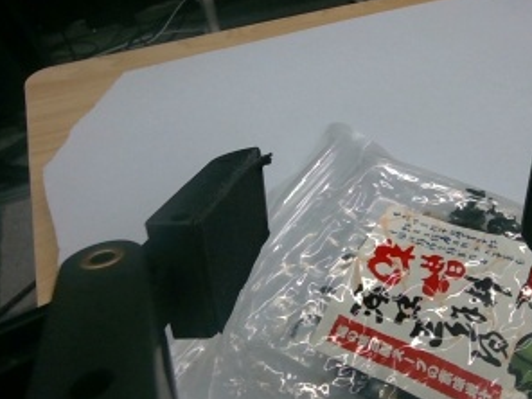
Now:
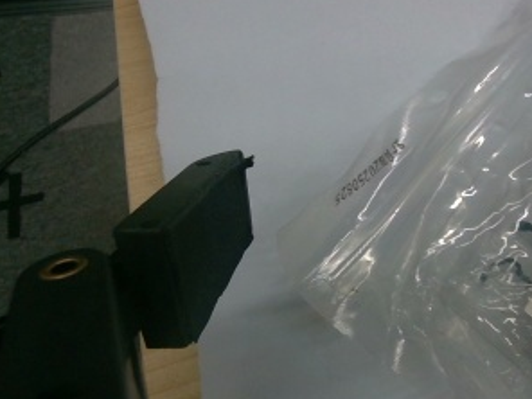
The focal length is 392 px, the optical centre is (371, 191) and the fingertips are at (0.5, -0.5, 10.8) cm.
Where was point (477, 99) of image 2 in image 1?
[289, 204]
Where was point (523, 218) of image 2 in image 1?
[310, 285]
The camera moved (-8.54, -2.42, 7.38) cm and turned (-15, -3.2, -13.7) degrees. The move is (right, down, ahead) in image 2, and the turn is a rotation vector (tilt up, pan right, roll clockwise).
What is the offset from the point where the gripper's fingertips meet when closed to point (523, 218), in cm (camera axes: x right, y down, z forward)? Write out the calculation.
Match in image 1: (310, 285)
Lens distortion: small
Without the rotation = (310, 285) rotated by (15, 3.2, 13.7) degrees = (325, 167)
Parallax in x = 325 - 523 = -198 px
Pixels from centre = 325 - 371 = -46 px
Depth = (focal length * move right - pixels from centre * move ahead) / parallax = (392 * (-8.54) - (-46) * 7.38) / (-198) = (-3347.68 - (-339.48)) / (-198) = -3008.2 / (-198) = 15.2 cm
Right of the camera = (x - centre x) * depth / focal length = (523 - 371) * 15.2 / 392 = 5.9 cm
Down from the camera = (y - centre y) * depth / focal length = (218 - 191) * 15.2 / 392 = 1.0 cm
From the fingertips = (right, down, depth) - fingertips = (5.9, 1.0, 15.2) - (0.5, -0.5, 10.8) = (5.4, 1.5, 4.4) cm
Would the fingertips close on that exact spot? no
